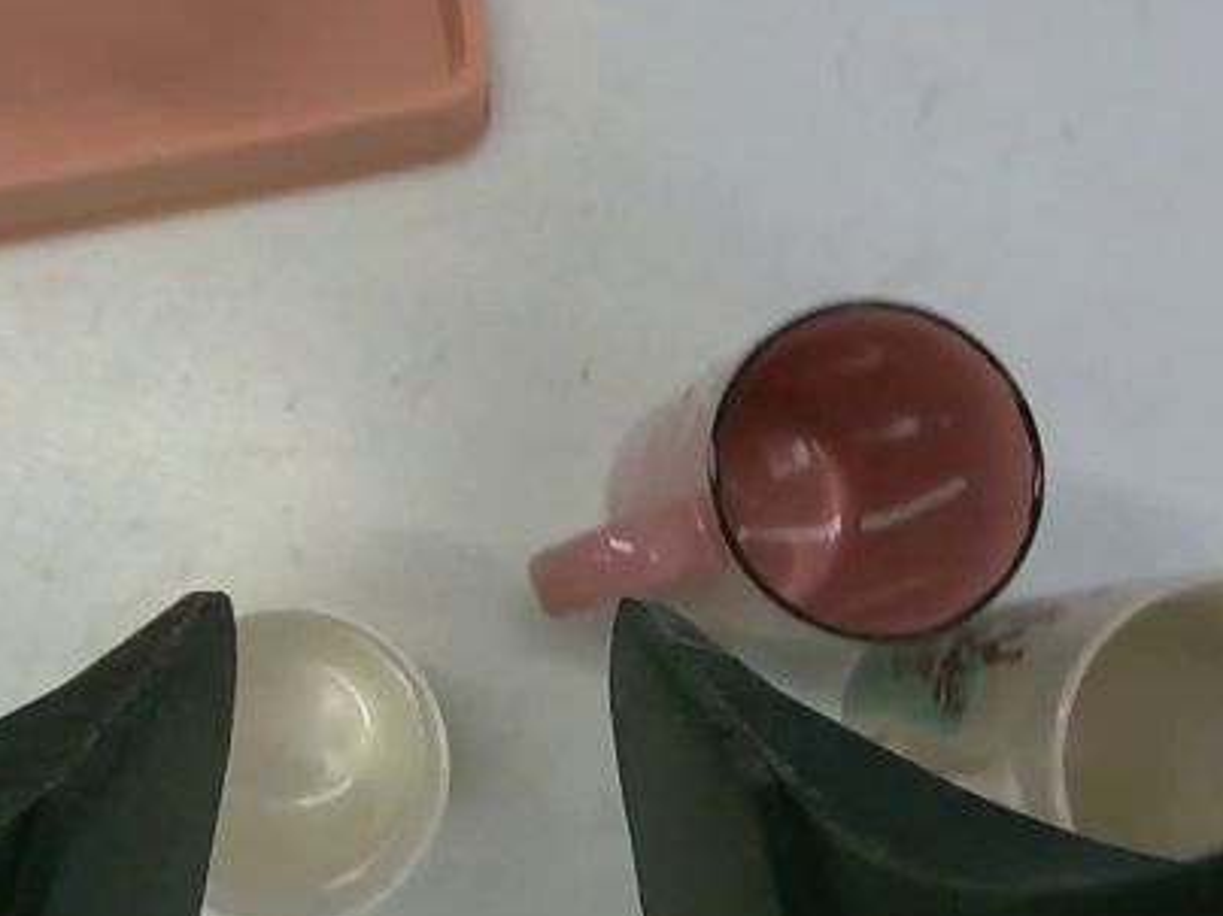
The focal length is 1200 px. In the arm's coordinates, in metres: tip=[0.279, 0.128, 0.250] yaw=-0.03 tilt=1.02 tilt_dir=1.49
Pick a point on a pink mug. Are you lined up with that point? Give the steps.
Pink mug: pixel (863, 480)
Where the gripper would land if lowered vertically: (383, 639)
Offset right in the picture ≈ 0.159 m
Offset up in the picture ≈ 0.052 m
Picture right, in the arm's axes = (cos(yaw), sin(yaw)) = (cos(-0.03), sin(-0.03)) = (1.000, -0.030)
Picture up, in the arm's axes = (-sin(yaw), cos(yaw)) = (0.030, 1.000)
Move = offset right × picture right + offset up × picture up = 0.159 × (1.000, -0.030) + 0.052 × (0.030, 1.000) = (0.161, 0.047) m
Goal = tip + move = (0.279, 0.128) + (0.161, 0.047) = (0.440, 0.175) m
Distance to move = √(0.161² + 0.047²) = 0.168 m
Lined up (within 0.02 m)? 0.168 ≥ 0.02, so no
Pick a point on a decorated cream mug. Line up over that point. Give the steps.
Decorated cream mug: pixel (1212, 720)
Where the gripper would land if lowered vertically: (383, 639)
Offset right in the picture ≈ 0.233 m
Offset up in the picture ≈ -0.022 m
Picture right, in the arm's axes = (cos(yaw), sin(yaw)) = (cos(-0.03), sin(-0.03)) = (1.000, -0.030)
Picture up, in the arm's axes = (-sin(yaw), cos(yaw)) = (0.030, 1.000)
Move = offset right × picture right + offset up × picture up = 0.233 × (1.000, -0.030) + (-0.022) × (0.030, 1.000) = (0.232, -0.029) m
Goal = tip + move = (0.279, 0.128) + (0.232, -0.029) = (0.511, 0.099) m
Distance to move = √(0.232² + (-0.029)²) = 0.234 m
Lined up already (within 0.02 m)? 0.234 ≥ 0.02, so no
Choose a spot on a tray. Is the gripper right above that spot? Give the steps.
Tray: pixel (104, 22)
Where the gripper would land if lowered vertically: (383, 639)
Offset right in the picture ≈ -0.092 m
Offset up in the picture ≈ 0.204 m
Picture right, in the arm's axes = (cos(yaw), sin(yaw)) = (cos(-0.03), sin(-0.03)) = (1.000, -0.030)
Picture up, in the arm's axes = (-sin(yaw), cos(yaw)) = (0.030, 1.000)
Move = offset right × picture right + offset up × picture up = -0.092 × (1.000, -0.030) + 0.204 × (0.030, 1.000) = (-0.086, 0.207) m
Goal = tip + move = (0.279, 0.128) + (-0.086, 0.207) = (0.193, 0.335) m
Distance to move = √((-0.086)² + 0.207²) = 0.224 m
Lined up (within 0.02 m)? 0.224 ≥ 0.02, so no
